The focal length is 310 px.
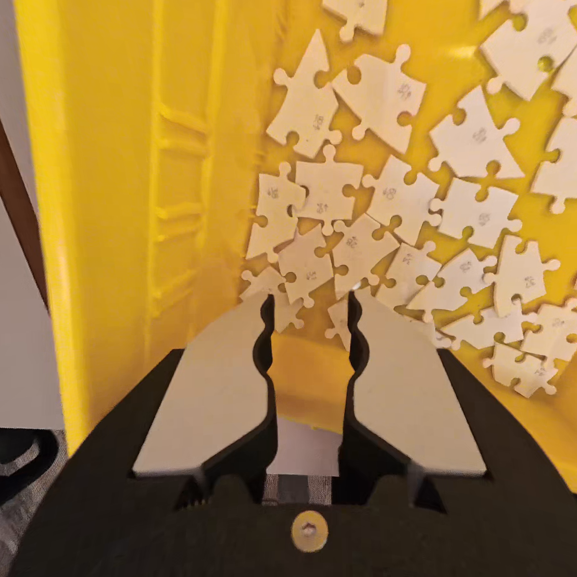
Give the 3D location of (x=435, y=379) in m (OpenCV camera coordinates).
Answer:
(0.040, 0.025, 0.077)

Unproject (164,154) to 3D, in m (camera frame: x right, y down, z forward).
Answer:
(-0.030, -0.032, 0.083)

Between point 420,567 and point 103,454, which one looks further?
point 103,454

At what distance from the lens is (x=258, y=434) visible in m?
0.066

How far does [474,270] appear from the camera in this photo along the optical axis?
14.5cm

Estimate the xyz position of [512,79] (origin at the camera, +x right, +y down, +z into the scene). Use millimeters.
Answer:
(87, -79, 120)

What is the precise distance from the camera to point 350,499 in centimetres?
20.6

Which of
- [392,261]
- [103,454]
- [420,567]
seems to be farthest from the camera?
[392,261]

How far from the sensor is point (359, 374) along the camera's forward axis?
0.278 ft

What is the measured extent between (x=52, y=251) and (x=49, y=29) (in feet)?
0.114

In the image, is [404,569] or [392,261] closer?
[404,569]

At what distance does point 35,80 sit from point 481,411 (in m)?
0.106

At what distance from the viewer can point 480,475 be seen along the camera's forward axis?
5.4cm

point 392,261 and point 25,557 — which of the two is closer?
point 25,557

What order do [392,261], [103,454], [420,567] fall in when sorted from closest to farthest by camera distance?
[420,567] < [103,454] < [392,261]

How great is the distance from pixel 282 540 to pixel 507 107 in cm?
16.5

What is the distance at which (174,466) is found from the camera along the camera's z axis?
0.061m

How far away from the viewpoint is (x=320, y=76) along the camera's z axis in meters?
0.135

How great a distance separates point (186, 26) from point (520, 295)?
166mm

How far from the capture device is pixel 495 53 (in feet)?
0.393

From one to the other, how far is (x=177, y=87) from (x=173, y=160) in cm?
1.6

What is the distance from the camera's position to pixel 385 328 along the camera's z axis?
0.323 ft

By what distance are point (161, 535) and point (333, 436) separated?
16.8cm
